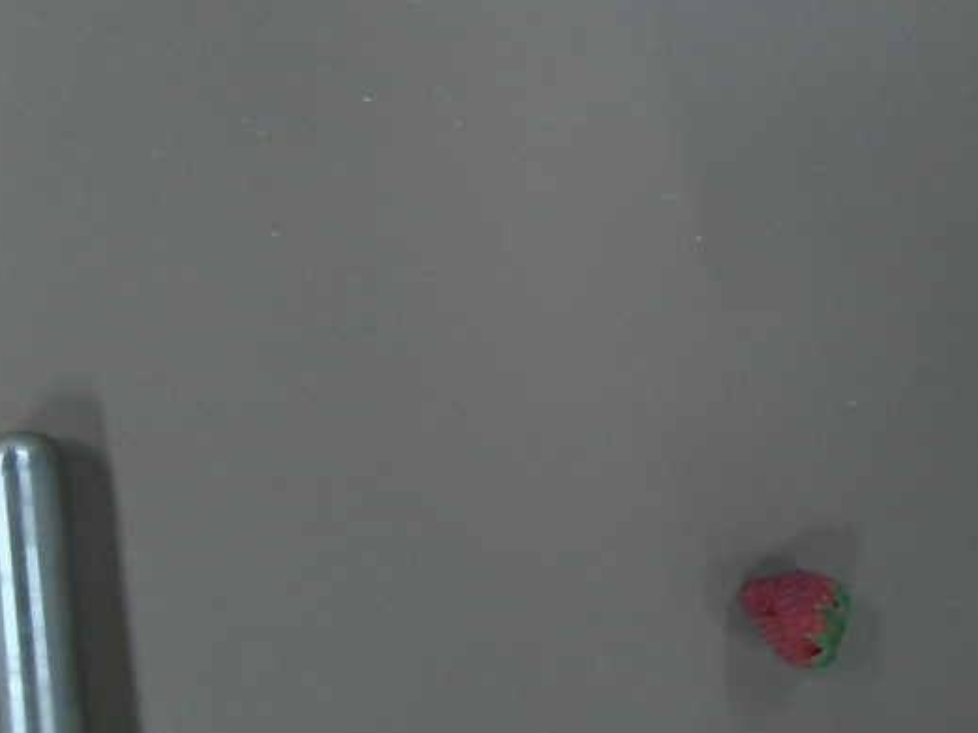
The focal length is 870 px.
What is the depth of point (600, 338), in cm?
31.7
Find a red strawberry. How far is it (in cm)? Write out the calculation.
Position in the image: (797, 606)
Edges: (741, 604), (843, 626)
Size in the image = √((843 - 741)² + (626 - 604)²) = 104 px
True size ≈ 3.6 cm
Distance = focal length · true size / size in the image = 870 · 3.6 / 104 = 30.1 cm
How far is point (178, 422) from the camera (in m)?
0.29
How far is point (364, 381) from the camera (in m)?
0.30
